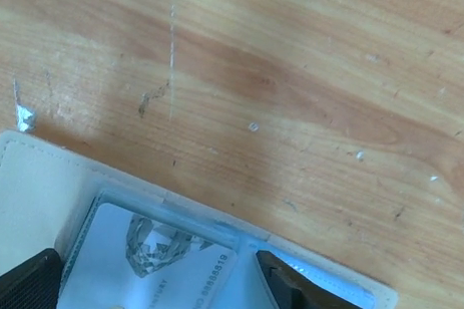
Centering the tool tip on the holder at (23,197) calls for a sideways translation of 1.8in left.
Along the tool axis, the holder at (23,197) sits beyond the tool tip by 0.6in.
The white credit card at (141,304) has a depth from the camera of 6.2in.
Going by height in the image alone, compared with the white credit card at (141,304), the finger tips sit higher.
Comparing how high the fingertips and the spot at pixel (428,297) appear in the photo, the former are higher.
